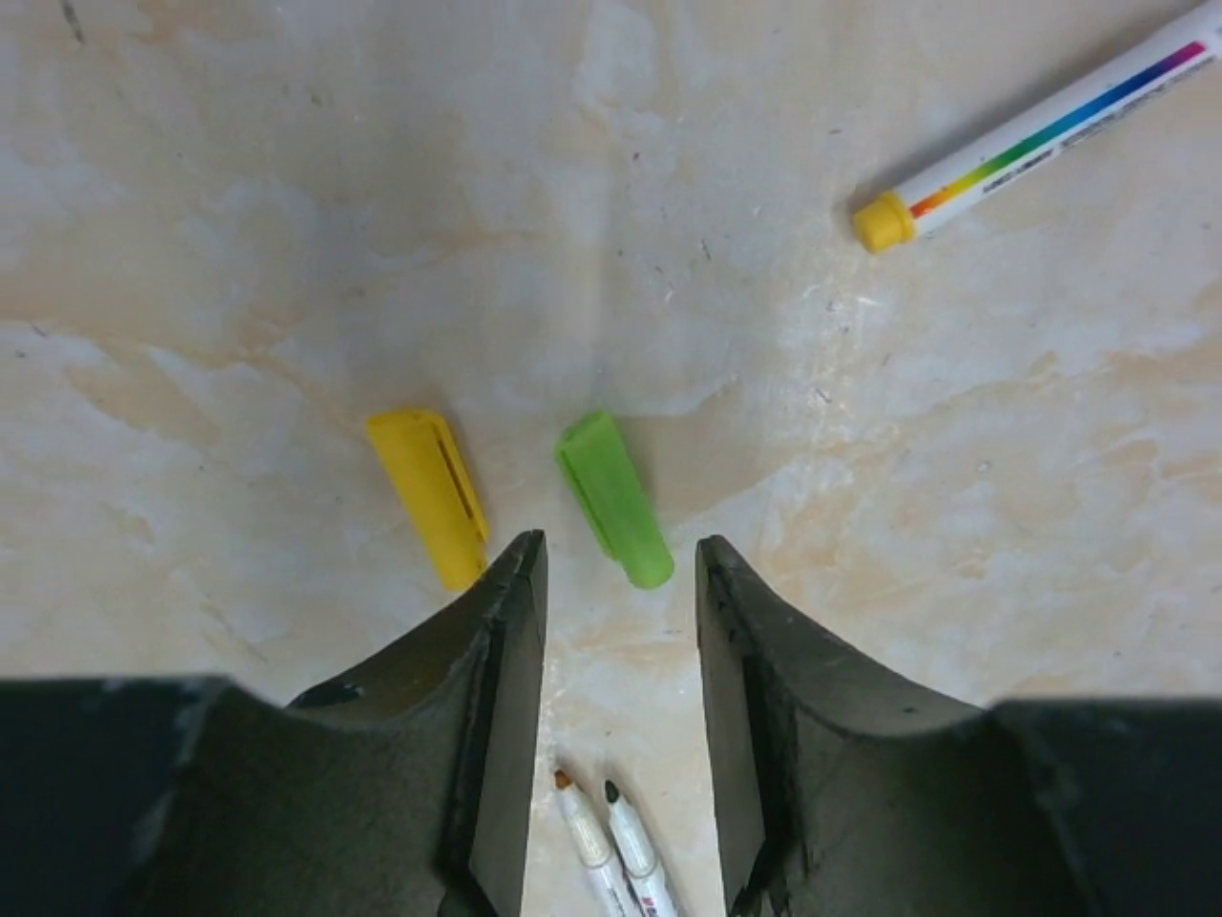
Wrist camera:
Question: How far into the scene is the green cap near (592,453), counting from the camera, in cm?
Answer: 15.2

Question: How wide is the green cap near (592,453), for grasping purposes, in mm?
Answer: 13

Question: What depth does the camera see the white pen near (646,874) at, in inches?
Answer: 8.3

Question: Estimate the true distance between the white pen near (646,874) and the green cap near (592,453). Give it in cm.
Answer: 13.4

